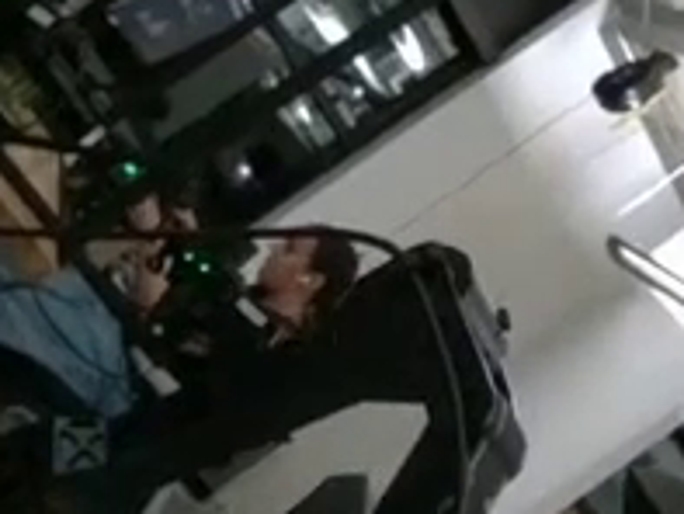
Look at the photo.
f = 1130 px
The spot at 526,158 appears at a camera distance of 516.5 centimeters.
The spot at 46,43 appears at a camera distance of 204.3 centimeters.
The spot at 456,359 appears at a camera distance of 57.2 centimeters.
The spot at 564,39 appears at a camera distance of 520.6 centimeters.
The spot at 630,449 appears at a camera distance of 514.2 centimeters.
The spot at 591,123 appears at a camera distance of 518.7 centimeters.
